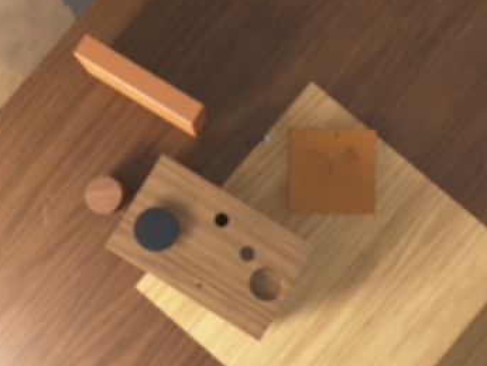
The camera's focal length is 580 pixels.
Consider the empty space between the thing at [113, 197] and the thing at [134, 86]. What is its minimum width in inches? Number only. 4
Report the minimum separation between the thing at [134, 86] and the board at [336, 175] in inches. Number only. 4
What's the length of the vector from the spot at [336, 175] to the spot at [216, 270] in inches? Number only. 8
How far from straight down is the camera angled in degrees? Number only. 6
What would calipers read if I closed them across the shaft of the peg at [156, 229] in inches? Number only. 2
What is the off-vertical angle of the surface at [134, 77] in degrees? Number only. 90
